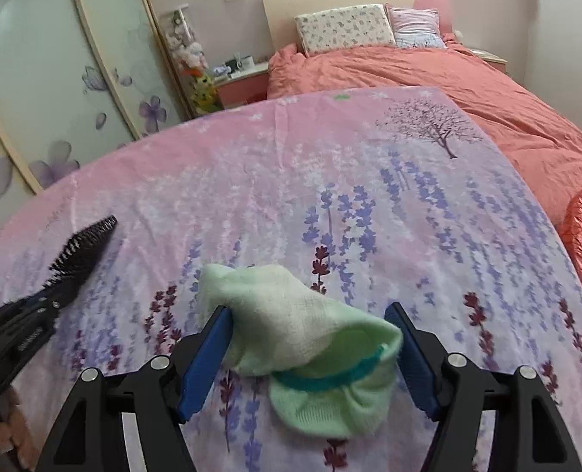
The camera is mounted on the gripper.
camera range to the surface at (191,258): 17.3 cm.
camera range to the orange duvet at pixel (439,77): 98.2 cm.
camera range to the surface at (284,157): 22.7 cm.
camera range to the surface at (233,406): 10.5 cm.
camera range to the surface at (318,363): 9.8 cm.
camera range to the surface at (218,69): 164.1 cm.
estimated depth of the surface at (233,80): 160.8 cm.
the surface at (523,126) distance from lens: 61.5 cm.
